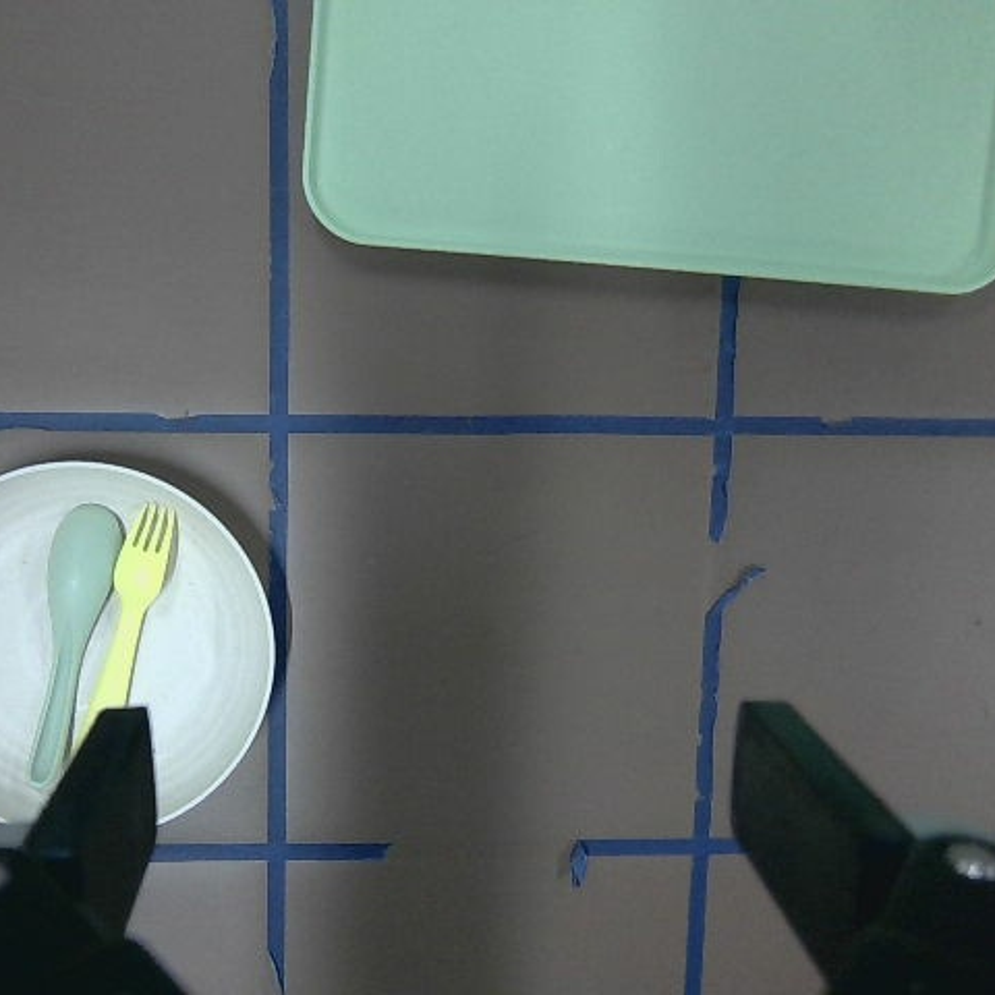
> If the mint-green tray @ (784, 139) were slid straight up to the top edge of the photo, would it still be in the right half?
Yes.
> To separate the pale yellow fork @ (144, 554) from the gripper, is it good advice to move the pale yellow fork @ (144, 554) toward the camera image's right?
No.
